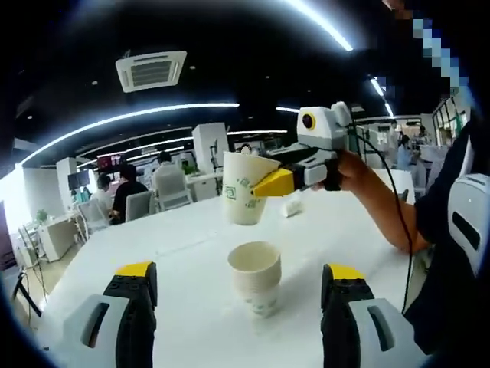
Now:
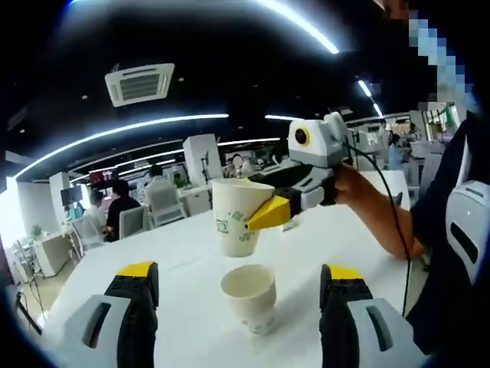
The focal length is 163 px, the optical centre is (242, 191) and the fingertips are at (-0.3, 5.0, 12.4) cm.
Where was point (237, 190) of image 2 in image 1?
[245, 158]
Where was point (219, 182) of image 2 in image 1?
[228, 153]
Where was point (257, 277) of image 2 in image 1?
[262, 254]
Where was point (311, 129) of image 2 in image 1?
[317, 115]
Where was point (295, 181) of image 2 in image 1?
[300, 159]
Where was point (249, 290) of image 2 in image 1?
[254, 265]
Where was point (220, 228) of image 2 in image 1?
[228, 194]
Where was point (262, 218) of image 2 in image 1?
[268, 185]
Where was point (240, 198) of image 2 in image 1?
[247, 166]
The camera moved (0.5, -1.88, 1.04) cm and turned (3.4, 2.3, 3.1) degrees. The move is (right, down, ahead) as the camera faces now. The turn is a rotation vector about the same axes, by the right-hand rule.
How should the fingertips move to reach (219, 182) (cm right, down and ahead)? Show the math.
Same point in image 1: (228, 153)
Lens distortion: too large to triangulate
Depth: about 18.5 cm
Right of the camera = (x - centre x) * depth / focal length = (219 - 242) * 18.5 / 163 = -2.6 cm
Down from the camera = (y - centre y) * depth / focal length = (182 - 191) * 18.5 / 163 = -1.0 cm
Offset = (right, down, depth) - fingertips = (-2.6, -1.0, 18.5) - (-0.3, 5.0, 12.4) = (-2.3, -6.0, 6.1) cm
Between the fingers? no
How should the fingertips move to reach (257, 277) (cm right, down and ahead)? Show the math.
Same point in image 1: (262, 254)
Lens distortion: too large to triangulate
Depth: about 20.9 cm
Right of the camera: about 2.1 cm
Down from the camera: about 12.3 cm
Offset = (right, down, depth) - fingertips = (2.1, 12.3, 20.9) - (-0.3, 5.0, 12.4) = (2.4, 7.3, 8.5) cm
Between the fingers? no
